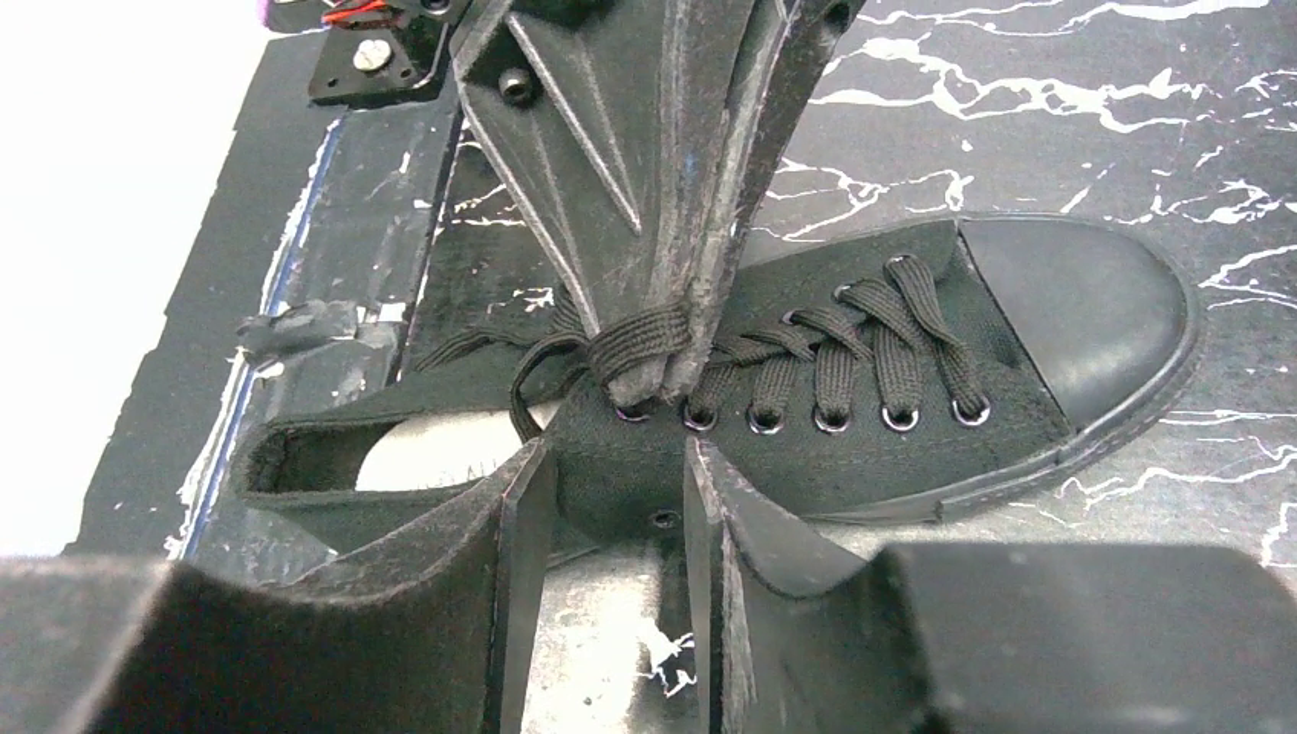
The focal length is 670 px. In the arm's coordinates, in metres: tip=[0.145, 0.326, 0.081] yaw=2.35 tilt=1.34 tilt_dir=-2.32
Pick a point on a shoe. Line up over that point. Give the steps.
Shoe: at (952, 352)
Where the gripper would land: (625, 467)
Error right in the picture ≈ 0.080 m
Error up in the picture ≈ 0.023 m
Picture right, in the arm's axes = (cos(yaw), sin(yaw)) = (cos(2.35), sin(2.35)) = (-0.703, 0.711)
Picture up, in the arm's axes = (-sin(yaw), cos(yaw)) = (-0.711, -0.703)
Move = error right × picture right + error up × picture up = 0.080 × (-0.703, 0.711) + 0.023 × (-0.711, -0.703) = (-0.073, 0.041) m
Target = tip + move = (0.145, 0.326) + (-0.073, 0.041) = (0.072, 0.367) m
Length of the move = √((-0.073)² + 0.041²) = 0.084 m
Lined up before moving (within 0.02 m)? 0.084 ≥ 0.02, so no
